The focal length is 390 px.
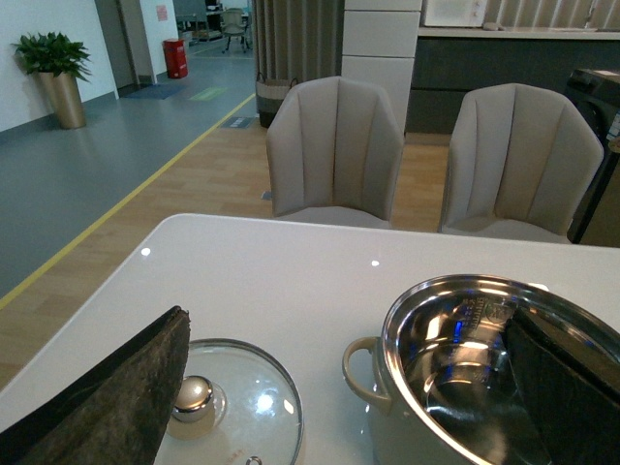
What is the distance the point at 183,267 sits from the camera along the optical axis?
2.340 ft

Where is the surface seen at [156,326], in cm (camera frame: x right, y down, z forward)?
(-3.5, 2.0, 8.8)

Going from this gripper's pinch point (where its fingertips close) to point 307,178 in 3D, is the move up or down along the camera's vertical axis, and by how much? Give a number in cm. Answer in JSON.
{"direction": "up", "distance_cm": 25.5}

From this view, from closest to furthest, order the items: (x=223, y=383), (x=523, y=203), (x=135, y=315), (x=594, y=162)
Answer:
1. (x=223, y=383)
2. (x=135, y=315)
3. (x=594, y=162)
4. (x=523, y=203)

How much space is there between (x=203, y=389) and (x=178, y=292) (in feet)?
0.923

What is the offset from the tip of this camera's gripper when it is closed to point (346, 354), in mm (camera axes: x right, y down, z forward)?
(27, 90, 273)

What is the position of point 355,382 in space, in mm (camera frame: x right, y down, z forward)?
(43, 133, 359)

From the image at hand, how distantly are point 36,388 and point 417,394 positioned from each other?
0.470 metres

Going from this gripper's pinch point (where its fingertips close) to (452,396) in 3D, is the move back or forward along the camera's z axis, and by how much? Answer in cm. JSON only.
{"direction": "forward", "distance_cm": 32.3}

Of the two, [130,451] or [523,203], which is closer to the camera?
[130,451]

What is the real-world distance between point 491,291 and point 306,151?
1.110 metres

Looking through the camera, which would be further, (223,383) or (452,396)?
(223,383)

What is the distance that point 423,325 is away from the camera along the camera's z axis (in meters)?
0.424

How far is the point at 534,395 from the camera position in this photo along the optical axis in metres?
0.088

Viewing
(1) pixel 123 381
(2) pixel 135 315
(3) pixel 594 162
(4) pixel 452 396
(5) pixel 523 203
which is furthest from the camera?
(5) pixel 523 203

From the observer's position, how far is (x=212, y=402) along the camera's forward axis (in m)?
0.409

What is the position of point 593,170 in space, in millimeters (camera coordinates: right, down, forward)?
(925, -222, 1248)

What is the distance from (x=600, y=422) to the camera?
0.071 m

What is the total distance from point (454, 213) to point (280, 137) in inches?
27.15

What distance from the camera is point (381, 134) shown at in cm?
134.7

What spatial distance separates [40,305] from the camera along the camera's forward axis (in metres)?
1.751

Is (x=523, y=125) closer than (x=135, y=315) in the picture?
No

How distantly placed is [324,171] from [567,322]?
1.174 meters

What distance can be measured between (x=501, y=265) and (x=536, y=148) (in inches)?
32.30

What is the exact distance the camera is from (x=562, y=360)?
0.079 m

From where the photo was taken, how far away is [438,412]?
16.20 inches

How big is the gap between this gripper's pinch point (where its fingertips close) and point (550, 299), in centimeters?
40.6
